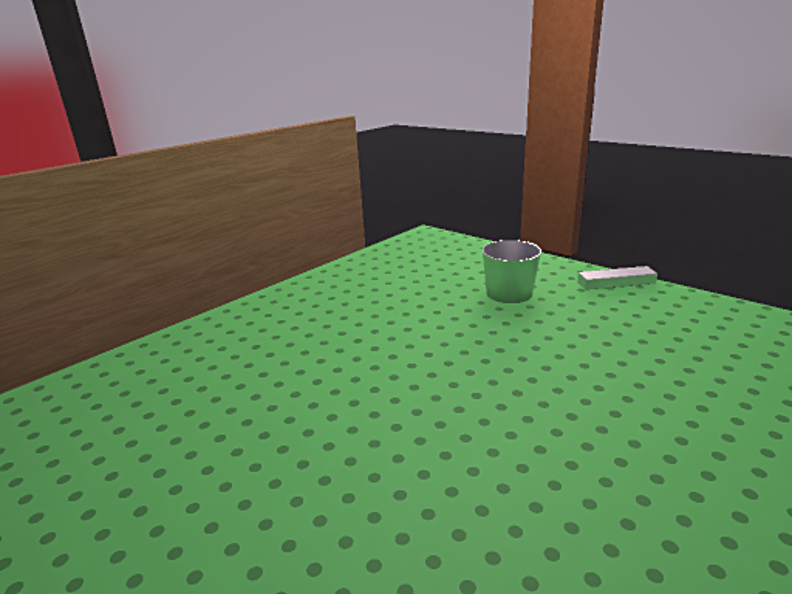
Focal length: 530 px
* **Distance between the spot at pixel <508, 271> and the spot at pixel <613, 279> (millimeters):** 173 millimetres
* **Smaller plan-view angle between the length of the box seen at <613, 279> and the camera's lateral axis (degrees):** 6°
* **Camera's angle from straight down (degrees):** 64°
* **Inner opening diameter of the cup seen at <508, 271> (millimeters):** 80 millimetres
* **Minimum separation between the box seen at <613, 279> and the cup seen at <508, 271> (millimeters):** 75 millimetres
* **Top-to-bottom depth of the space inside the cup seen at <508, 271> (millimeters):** 65 millimetres
